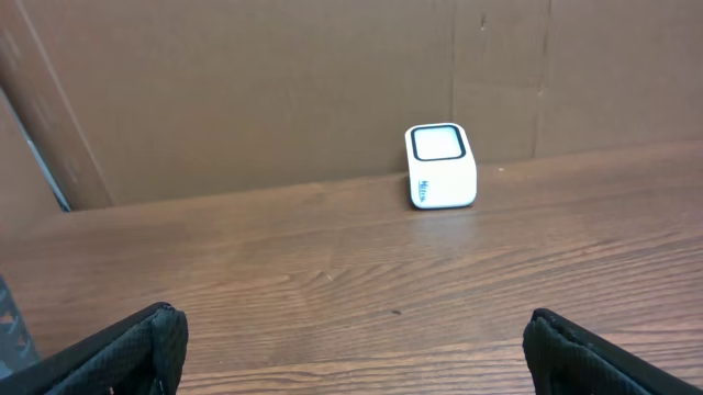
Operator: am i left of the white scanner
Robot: yep
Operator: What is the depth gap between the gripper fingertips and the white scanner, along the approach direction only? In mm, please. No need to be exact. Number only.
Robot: 401
